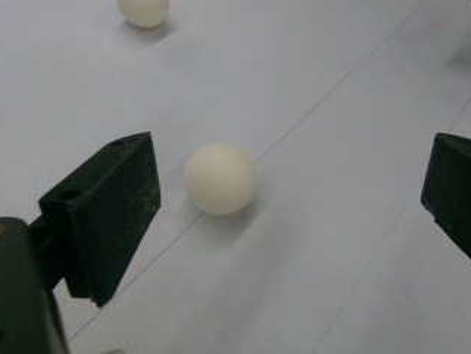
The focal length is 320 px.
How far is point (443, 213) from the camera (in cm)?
9.1
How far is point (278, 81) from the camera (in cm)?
25.2
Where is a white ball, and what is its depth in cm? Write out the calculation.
Pixel: (220, 170)
Edge pixels: (184, 178), (256, 178)
Size in the image = 256 - 184 = 72 px
True size ≈ 3.8 cm
Distance = focal length * true size / size in the image = 320 * 3.8 / 72 = 16.9 cm
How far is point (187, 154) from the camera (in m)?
0.206
